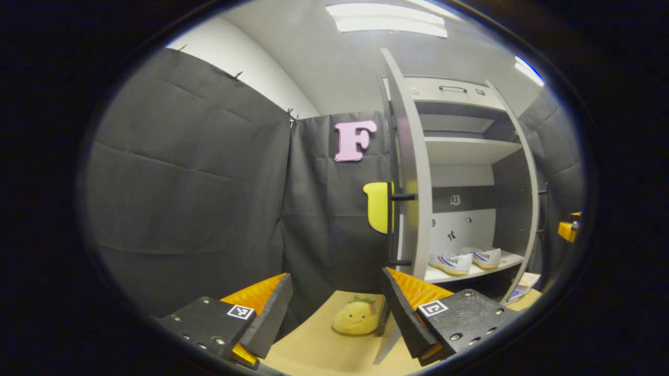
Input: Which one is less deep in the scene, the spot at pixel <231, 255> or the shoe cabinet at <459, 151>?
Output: the shoe cabinet at <459, 151>
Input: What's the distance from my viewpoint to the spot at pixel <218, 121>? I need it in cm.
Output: roughly 64.2 cm
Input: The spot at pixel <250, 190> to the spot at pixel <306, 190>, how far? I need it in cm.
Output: roughly 38.2 cm
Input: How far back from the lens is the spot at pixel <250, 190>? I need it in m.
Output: roughly 0.850 m
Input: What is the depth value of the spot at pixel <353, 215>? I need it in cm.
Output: roughly 101.4 cm
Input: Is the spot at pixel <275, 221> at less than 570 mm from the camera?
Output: no
